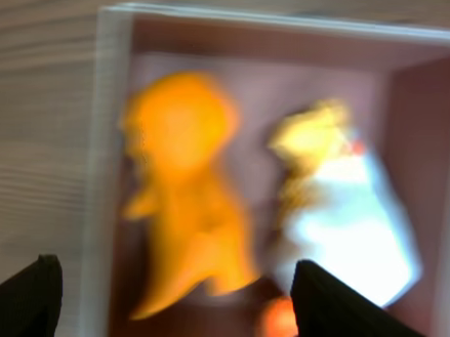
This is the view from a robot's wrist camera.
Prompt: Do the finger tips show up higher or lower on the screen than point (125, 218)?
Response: Lower.

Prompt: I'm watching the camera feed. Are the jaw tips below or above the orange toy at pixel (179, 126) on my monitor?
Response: Below.

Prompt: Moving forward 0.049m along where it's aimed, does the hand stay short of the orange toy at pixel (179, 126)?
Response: Yes.

